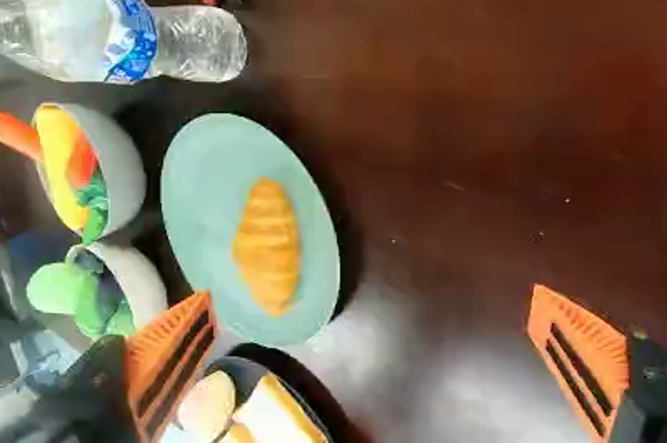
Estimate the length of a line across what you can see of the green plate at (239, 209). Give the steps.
True size: about 24.5 cm
Endpoints: (195, 121), (304, 338)
Apparent size = sqrt((304 - 195)^2 + (338 - 121)^2) = 243 px
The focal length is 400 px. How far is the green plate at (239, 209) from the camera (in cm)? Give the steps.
Distance from the camera = focal length * true size / apparent size = 400 * 24.5 / 243 = 40.3 cm
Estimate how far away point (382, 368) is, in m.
0.388
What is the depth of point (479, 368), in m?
0.331
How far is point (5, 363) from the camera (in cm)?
300.9
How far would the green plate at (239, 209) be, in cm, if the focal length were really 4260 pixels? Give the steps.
Distance from the camera = focal length * true size / apparent size = 4260 * 24.5 / 243 = 429.5 cm
